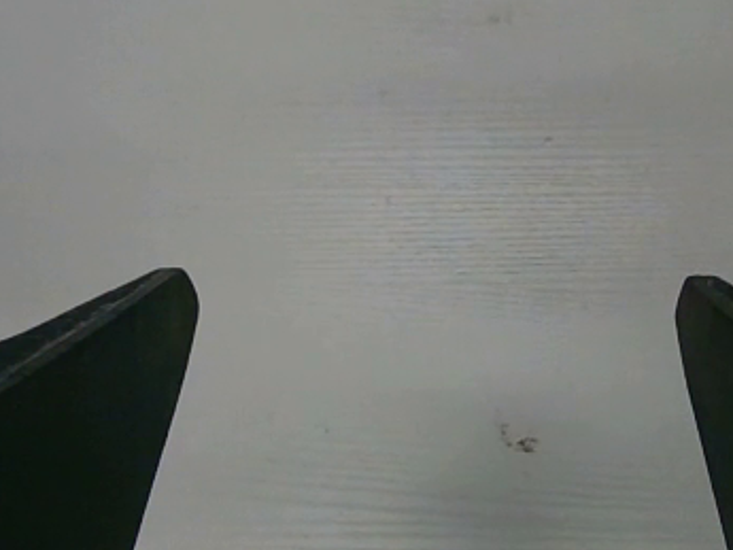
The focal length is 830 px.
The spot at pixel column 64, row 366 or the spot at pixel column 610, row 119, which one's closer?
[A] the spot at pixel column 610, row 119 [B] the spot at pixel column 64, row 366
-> B
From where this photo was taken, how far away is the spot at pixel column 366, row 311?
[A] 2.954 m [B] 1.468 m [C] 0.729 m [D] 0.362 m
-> D
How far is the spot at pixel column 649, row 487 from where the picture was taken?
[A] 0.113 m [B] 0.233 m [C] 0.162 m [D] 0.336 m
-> D
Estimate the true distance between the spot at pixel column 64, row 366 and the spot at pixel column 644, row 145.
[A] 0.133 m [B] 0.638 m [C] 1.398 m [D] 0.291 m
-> D
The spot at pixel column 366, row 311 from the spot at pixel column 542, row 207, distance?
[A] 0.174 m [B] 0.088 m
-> B
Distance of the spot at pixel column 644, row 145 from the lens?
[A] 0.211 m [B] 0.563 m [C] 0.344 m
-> C
